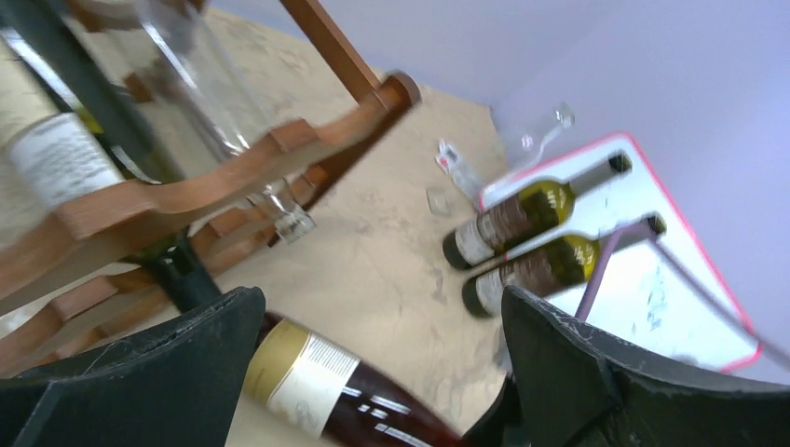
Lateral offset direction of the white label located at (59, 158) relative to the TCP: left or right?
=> Left
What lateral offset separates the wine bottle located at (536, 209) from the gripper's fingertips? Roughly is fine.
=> 19 cm to the right
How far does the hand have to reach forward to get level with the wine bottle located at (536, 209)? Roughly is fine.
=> 29 cm
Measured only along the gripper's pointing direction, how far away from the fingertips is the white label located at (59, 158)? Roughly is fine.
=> 8 cm
